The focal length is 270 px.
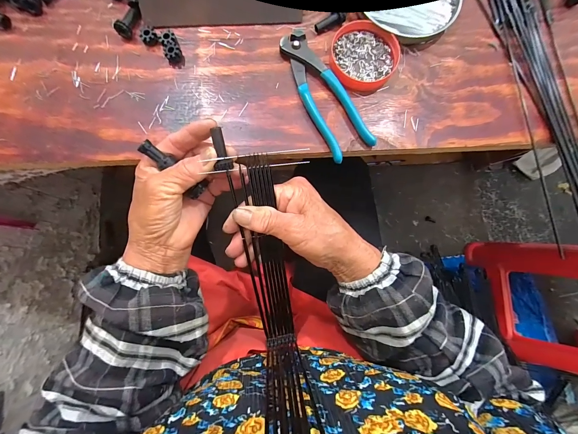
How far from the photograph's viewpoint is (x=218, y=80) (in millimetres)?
319

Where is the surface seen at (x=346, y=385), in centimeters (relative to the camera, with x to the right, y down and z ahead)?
(4.7, 13.7, 22.1)

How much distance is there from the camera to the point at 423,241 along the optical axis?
108.1 centimetres

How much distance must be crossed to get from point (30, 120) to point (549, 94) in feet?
2.001

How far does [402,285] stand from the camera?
0.800ft

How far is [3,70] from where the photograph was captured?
0.307 metres

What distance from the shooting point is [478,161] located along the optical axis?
1082 millimetres

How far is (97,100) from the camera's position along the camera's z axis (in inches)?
12.14

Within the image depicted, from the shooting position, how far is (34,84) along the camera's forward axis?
306 millimetres

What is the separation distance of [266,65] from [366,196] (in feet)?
0.855

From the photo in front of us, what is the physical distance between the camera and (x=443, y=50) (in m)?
0.341

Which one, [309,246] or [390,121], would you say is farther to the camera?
[390,121]

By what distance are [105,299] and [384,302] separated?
239mm

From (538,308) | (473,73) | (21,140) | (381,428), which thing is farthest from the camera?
(538,308)

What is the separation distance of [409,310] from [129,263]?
255mm

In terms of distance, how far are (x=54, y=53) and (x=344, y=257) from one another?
0.399 meters

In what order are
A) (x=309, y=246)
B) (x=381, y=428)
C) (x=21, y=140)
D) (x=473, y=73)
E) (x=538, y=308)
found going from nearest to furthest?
(x=381, y=428), (x=309, y=246), (x=21, y=140), (x=473, y=73), (x=538, y=308)

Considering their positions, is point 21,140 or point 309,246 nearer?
point 309,246

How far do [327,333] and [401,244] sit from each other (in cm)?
82.9

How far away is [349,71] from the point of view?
0.323 m

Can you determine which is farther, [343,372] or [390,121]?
[390,121]

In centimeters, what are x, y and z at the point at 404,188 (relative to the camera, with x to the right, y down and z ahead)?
(47.4, -11.7, 110.7)

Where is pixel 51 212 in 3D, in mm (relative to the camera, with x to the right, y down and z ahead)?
(-722, -15, 822)
